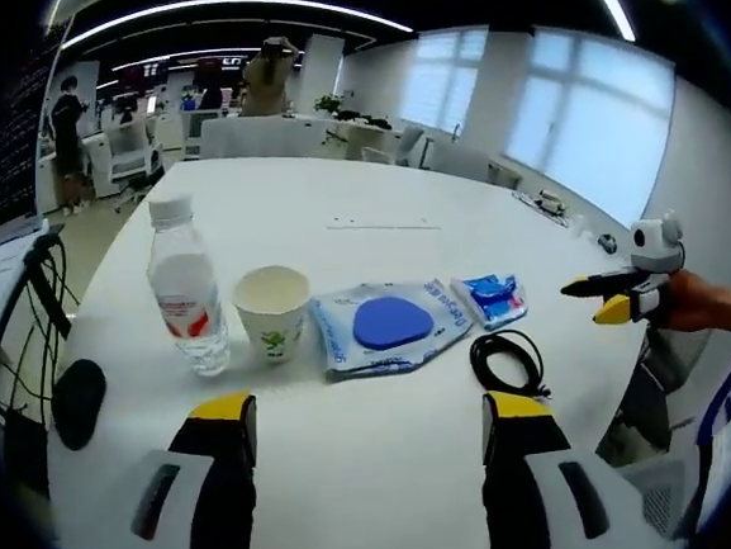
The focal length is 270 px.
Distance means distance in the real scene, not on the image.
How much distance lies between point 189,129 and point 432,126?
10.229 ft

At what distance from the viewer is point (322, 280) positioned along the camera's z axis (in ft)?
1.250

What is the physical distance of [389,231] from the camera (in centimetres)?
56.0

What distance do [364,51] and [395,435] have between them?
22.300 ft

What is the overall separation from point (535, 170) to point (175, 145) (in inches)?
146.57

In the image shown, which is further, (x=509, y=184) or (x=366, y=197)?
(x=509, y=184)

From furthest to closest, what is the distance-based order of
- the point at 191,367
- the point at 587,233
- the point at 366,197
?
the point at 587,233 → the point at 366,197 → the point at 191,367

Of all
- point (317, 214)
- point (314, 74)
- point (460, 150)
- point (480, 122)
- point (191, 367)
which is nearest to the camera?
point (191, 367)

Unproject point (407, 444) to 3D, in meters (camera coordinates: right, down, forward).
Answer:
(0.038, 0.156, 0.209)

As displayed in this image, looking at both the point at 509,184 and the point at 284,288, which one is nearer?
the point at 284,288

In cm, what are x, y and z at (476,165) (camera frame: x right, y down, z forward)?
(76.0, -75.2, 162.0)

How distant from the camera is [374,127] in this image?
3.060 m

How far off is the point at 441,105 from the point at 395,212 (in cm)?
347.2

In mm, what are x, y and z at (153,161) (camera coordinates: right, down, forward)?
(-1951, -1052, 1728)

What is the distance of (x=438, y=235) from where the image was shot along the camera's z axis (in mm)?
599

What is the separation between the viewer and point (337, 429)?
0.212 meters

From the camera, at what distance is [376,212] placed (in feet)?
2.071

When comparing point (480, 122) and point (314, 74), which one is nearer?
point (480, 122)

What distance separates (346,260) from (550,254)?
0.683m

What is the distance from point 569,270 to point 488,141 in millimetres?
2607

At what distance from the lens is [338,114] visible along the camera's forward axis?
10.177 ft

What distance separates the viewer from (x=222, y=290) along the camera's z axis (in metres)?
0.320

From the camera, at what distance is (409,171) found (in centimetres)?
111.8
